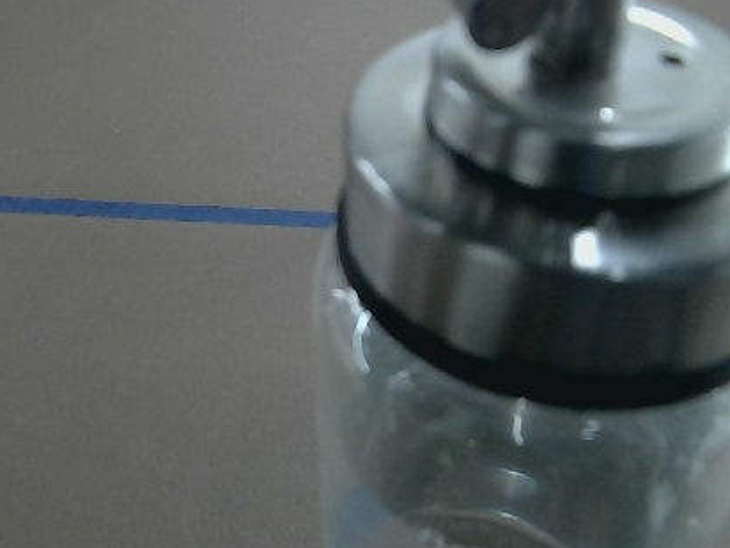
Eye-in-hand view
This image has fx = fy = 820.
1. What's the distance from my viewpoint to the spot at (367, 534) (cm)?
12.8 cm
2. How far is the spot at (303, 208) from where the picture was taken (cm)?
33.9 cm
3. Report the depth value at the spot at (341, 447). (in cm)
12.9 cm
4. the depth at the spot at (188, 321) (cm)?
29.0 cm
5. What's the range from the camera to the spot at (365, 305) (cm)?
9.3 cm
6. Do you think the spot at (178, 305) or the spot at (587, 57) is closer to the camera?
the spot at (587, 57)
